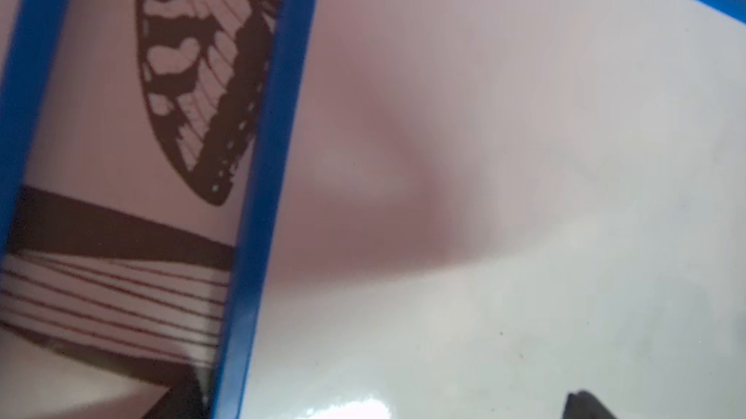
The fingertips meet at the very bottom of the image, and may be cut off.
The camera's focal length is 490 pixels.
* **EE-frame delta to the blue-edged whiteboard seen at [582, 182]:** 51 millimetres right, 21 millimetres up and 46 millimetres forward
